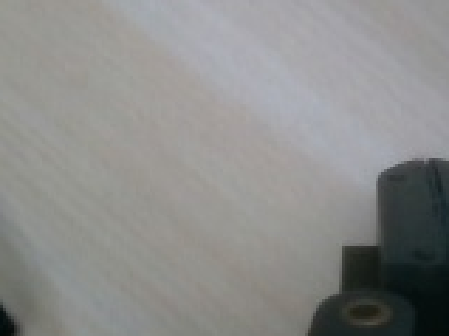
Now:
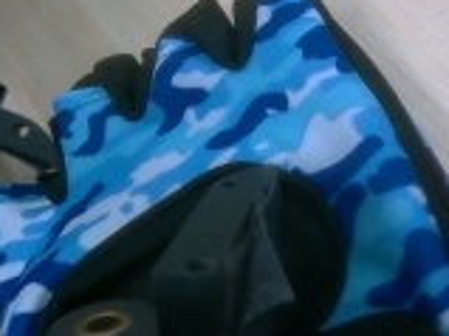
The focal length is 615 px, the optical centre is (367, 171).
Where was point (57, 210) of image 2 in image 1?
moved
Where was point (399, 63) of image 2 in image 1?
out of view
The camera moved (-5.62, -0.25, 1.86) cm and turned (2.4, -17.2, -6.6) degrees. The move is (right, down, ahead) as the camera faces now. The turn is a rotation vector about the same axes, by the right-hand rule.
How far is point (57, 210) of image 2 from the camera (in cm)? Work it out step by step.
Same point in image 1: it moved, so can't triangulate
Depth ≈ 10.9 cm
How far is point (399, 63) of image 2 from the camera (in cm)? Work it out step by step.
Same point in image 1: out of view, so can't triangulate
Depth ≈ 14.1 cm
